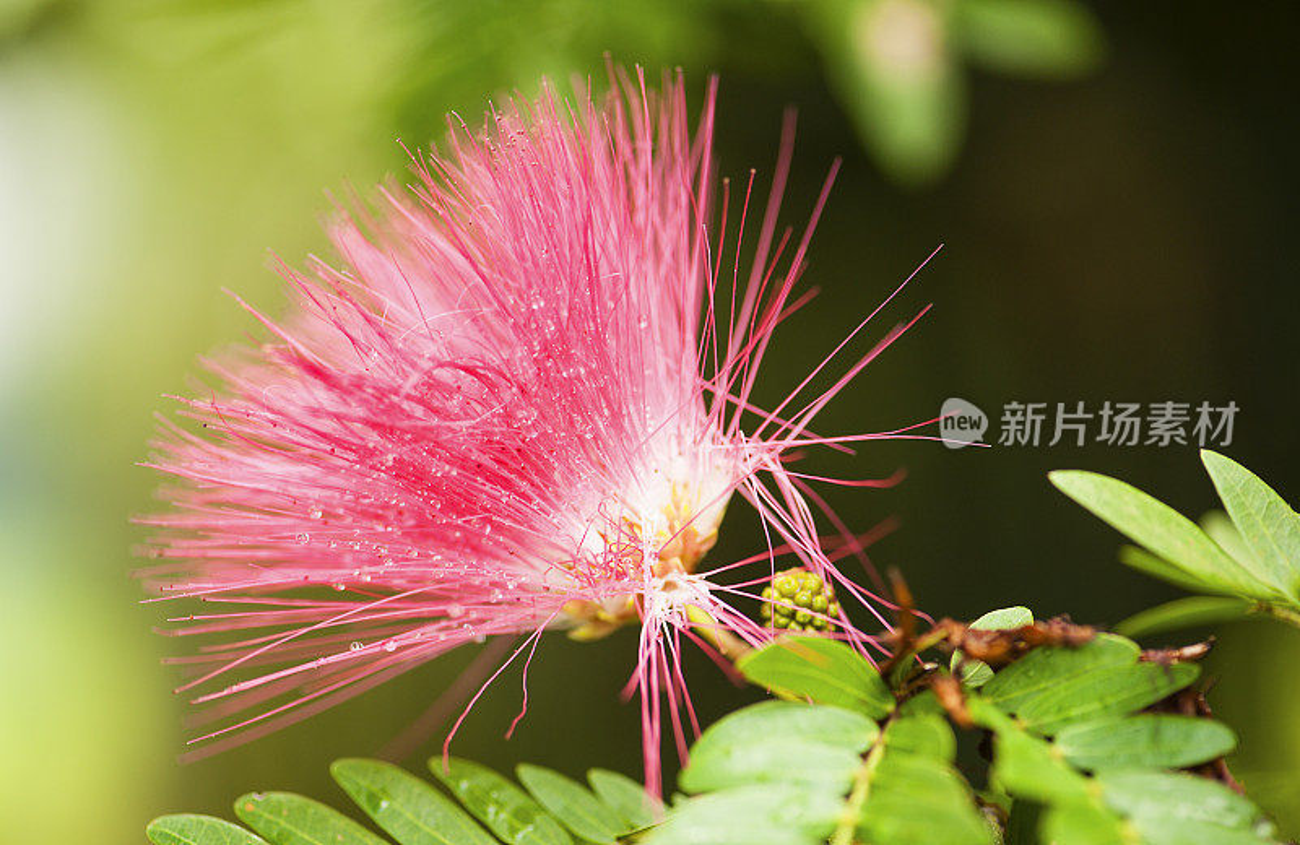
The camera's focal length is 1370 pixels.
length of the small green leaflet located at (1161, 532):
15 millimetres
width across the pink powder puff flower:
58 millimetres
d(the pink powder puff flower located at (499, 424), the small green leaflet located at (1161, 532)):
44 millimetres
